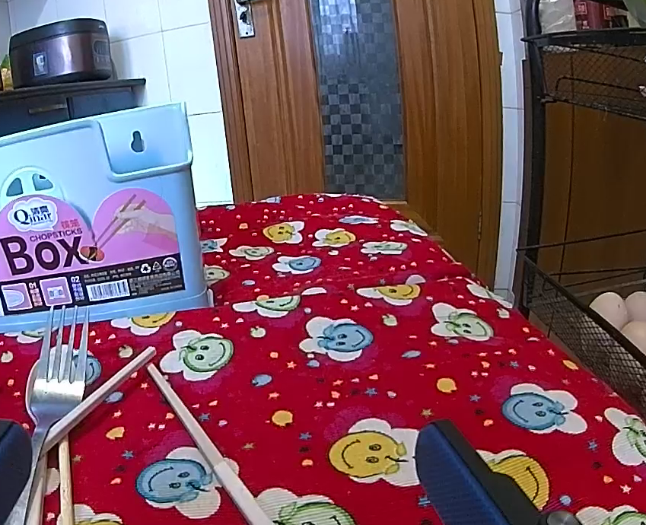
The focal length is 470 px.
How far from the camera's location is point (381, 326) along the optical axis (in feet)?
0.847

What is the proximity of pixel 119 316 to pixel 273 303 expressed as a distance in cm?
9.9

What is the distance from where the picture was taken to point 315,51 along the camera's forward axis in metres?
1.327

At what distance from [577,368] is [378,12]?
1329mm

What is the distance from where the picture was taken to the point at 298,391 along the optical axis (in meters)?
0.209

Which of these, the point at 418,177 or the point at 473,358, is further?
the point at 418,177

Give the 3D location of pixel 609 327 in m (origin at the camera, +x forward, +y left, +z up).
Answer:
(0.297, -0.215, -0.043)

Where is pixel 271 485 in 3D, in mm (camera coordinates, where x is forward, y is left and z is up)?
(154, 16, -80)

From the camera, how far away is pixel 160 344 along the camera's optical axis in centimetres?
24.4

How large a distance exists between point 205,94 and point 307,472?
1.430 m

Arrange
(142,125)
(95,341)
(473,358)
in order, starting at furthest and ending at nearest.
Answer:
(142,125) → (95,341) → (473,358)

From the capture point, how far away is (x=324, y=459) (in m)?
0.166

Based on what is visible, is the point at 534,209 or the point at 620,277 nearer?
the point at 534,209

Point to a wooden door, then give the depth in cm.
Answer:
(342, 12), 127.9 cm

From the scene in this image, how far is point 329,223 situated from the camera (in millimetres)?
451

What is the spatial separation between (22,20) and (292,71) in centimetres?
103.9

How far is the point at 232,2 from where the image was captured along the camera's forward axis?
1272mm

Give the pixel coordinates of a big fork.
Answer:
(57, 379)

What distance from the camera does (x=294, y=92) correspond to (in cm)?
137.5
